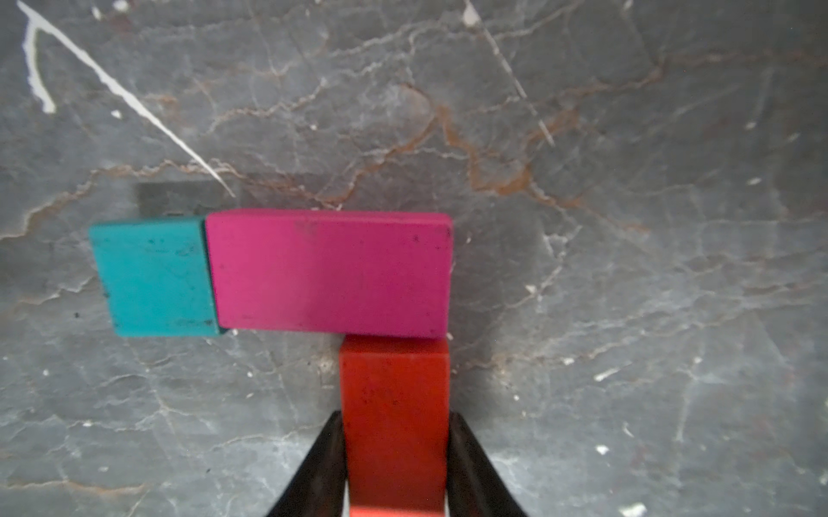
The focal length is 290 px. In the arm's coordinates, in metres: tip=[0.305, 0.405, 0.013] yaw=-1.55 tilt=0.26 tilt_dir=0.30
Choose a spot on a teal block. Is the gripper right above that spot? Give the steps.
Teal block: at (151, 255)
Going straight down, the gripper lands at: (403, 424)
Gap right in the image ≈ -0.064 m
Gap up in the image ≈ 0.054 m
Image right, in the arm's axes = (cos(yaw), sin(yaw)) = (cos(-1.55), sin(-1.55)) = (0.021, -1.000)
Image up, in the arm's axes = (-sin(yaw), cos(yaw)) = (1.000, 0.021)
Move = gap right × image right + gap up × image up = -0.064 × (0.021, -1.000) + 0.054 × (1.000, 0.021) = (0.053, 0.065) m
Target = tip + move = (0.305, 0.405) + (0.053, 0.065) = (0.358, 0.470) m
Length of the move = √(0.053² + 0.065²) = 0.084 m
Lined up (within 0.02 m)? 0.084 ≥ 0.02, so no
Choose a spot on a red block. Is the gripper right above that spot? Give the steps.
Red block: at (392, 370)
Going straight down, the gripper lands at: (403, 424)
Gap right in the image ≈ -0.001 m
Gap up in the image ≈ 0.027 m
Image right, in the arm's axes = (cos(yaw), sin(yaw)) = (cos(-1.55), sin(-1.55)) = (0.021, -1.000)
Image up, in the arm's axes = (-sin(yaw), cos(yaw)) = (1.000, 0.021)
Move = gap right × image right + gap up × image up = -0.001 × (0.021, -1.000) + 0.027 × (1.000, 0.021) = (0.027, 0.002) m
Target = tip + move = (0.305, 0.405) + (0.027, 0.002) = (0.332, 0.407) m
Length of the move = √(0.027² + 0.002²) = 0.027 m
Lined up (within 0.02 m)? 0.027 ≥ 0.02, so no
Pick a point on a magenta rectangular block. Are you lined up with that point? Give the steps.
Magenta rectangular block: at (312, 272)
Going straight down, the gripper lands at: (403, 424)
Gap right in the image ≈ -0.021 m
Gap up in the image ≈ 0.051 m
Image right, in the arm's axes = (cos(yaw), sin(yaw)) = (cos(-1.55), sin(-1.55)) = (0.021, -1.000)
Image up, in the arm's axes = (-sin(yaw), cos(yaw)) = (1.000, 0.021)
Move = gap right × image right + gap up × image up = -0.021 × (0.021, -1.000) + 0.051 × (1.000, 0.021) = (0.051, 0.022) m
Target = tip + move = (0.305, 0.405) + (0.051, 0.022) = (0.356, 0.427) m
Length of the move = √(0.051² + 0.022²) = 0.056 m
Lined up (within 0.02 m)? 0.056 ≥ 0.02, so no
